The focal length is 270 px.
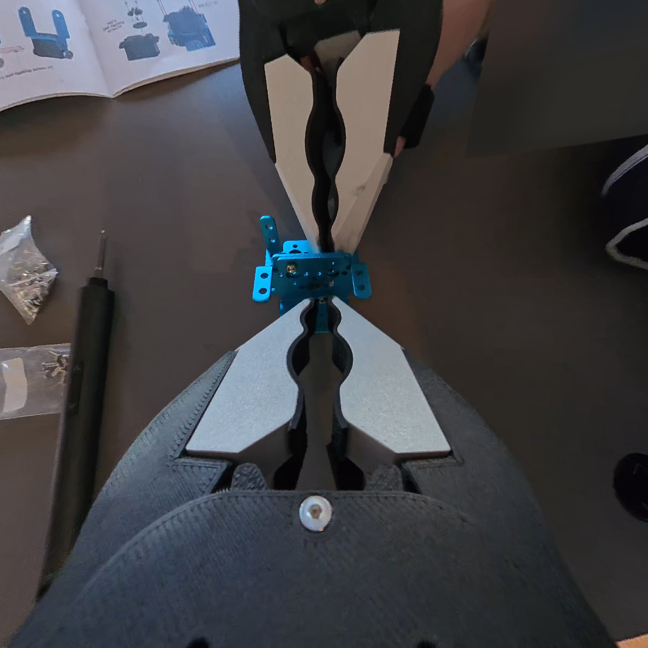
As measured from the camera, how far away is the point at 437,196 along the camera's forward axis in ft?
0.62

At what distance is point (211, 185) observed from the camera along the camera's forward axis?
18.8 cm

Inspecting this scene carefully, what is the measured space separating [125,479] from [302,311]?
7.9cm

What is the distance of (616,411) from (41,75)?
43.5 centimetres

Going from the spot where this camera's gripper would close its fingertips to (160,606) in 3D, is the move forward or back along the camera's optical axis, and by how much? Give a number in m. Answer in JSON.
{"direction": "back", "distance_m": 0.113}

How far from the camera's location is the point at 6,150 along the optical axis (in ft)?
0.62

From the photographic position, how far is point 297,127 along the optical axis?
13.1cm

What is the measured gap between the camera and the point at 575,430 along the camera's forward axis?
0.522ft

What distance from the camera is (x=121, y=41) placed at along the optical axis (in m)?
0.21

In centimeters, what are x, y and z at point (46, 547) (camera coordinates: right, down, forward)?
(-13.1, 10.6, 12.9)

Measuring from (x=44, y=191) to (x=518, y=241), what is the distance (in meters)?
0.32

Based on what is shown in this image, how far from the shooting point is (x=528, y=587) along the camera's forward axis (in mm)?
42

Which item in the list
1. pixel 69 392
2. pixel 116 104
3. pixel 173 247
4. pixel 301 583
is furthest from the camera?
pixel 116 104

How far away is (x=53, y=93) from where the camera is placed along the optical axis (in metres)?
0.19

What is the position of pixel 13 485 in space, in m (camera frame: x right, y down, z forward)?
(-0.168, 0.088, 0.147)

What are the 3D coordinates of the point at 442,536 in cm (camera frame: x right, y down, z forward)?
(2.1, 3.7, 4.7)

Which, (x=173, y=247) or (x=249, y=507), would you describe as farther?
(x=173, y=247)

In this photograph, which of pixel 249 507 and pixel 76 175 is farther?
pixel 76 175

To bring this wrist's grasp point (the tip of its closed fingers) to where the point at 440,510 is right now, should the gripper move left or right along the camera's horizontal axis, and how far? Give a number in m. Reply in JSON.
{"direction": "right", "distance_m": 0.022}

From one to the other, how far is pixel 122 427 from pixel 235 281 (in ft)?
0.35

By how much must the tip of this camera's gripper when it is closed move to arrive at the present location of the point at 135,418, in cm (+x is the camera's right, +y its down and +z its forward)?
(-10.7, 6.9, 0.3)

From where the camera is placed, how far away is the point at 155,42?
0.21 m

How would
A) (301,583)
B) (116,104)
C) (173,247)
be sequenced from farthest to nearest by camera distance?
(116,104) → (173,247) → (301,583)

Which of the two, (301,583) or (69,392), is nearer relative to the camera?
(301,583)

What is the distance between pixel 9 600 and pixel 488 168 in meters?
0.38

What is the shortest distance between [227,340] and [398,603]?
14.8 centimetres

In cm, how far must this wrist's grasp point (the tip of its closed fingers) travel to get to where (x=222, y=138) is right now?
14.6
